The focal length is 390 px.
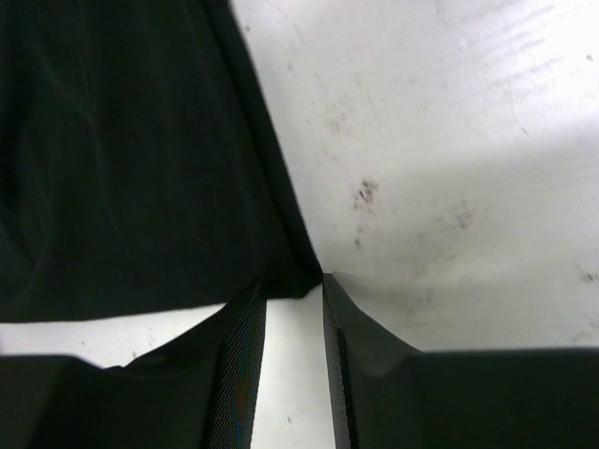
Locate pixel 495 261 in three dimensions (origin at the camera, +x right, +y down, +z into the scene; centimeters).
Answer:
(5.9, 1.1, 11.5)

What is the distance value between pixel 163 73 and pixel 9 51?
0.408 feet

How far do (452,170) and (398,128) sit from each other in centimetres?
2.1

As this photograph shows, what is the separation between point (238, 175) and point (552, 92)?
0.353ft

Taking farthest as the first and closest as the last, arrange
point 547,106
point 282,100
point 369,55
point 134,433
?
point 282,100, point 369,55, point 547,106, point 134,433

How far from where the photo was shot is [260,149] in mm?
153

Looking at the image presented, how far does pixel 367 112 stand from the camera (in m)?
0.13

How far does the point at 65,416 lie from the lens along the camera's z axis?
0.03m

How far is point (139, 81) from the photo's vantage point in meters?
0.18

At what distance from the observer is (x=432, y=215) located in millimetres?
123

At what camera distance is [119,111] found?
0.19 metres

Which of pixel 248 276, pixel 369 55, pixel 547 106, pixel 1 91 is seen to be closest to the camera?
pixel 547 106

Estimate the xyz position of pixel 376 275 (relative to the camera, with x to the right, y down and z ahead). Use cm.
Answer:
(2.7, 1.8, 13.9)

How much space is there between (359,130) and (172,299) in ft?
0.43

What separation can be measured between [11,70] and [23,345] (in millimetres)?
260

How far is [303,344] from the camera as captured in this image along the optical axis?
0.17 metres

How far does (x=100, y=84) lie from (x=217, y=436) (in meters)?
0.17

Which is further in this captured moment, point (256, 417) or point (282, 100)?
point (256, 417)

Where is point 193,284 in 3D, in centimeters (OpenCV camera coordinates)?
(-5.1, 2.9, 19.0)

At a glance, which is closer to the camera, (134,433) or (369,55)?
(134,433)

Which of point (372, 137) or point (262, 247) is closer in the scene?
point (372, 137)

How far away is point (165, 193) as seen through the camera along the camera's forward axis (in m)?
0.18

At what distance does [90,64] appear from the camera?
7.32 inches
